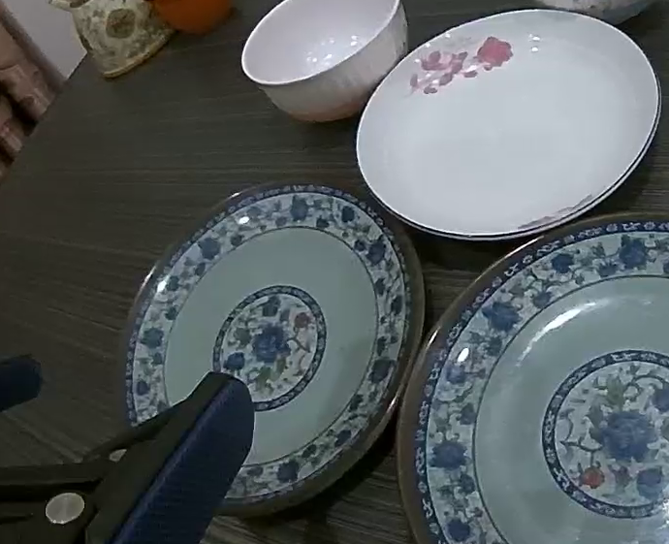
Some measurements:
- From the camera's point of view, how much farther is the spot at pixel (52,139) than the small blue plate seen at (273,346) (centimetres)?
- ~26.5 centimeters
- Compute the depth of the spot at pixel (436,538) in camera coordinates. Give it in centimetres.
- ~21.6 centimeters
- Which is nearer to the camera, would you say: the spot at pixel (265,511) or the spot at pixel (528,82)?
- The spot at pixel (265,511)
